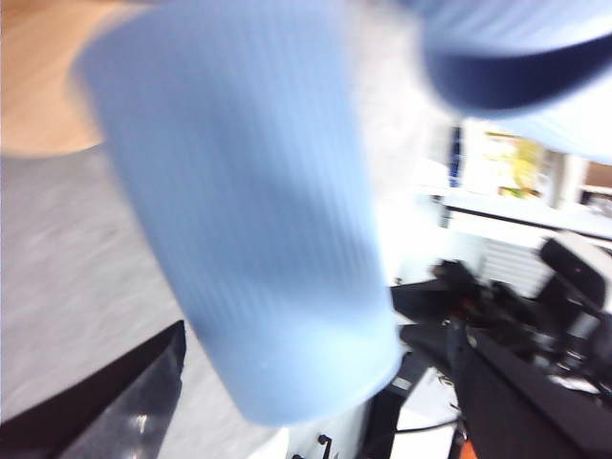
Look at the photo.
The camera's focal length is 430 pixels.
[request] If I'm looking through this camera, how far away is the point at (384, 57) in cm?
[reply] Around 55.0 centimetres
[request] Compute the depth of the point at (297, 62) in camera coordinates. Report lengths in cm.
[reply] Around 8.8 centimetres
[request] Which object lies further away from the lens, the point at (487, 72) or the point at (338, 59)?
[reply] The point at (487, 72)
[request] Relative to the camera, is the point at (211, 362) farther off than the point at (12, 88)? True or false?
[reply] False
[request] what is distance between the point at (12, 88) and the point at (384, 57)
Report lengths in cm.
[reply] Around 45.4 centimetres
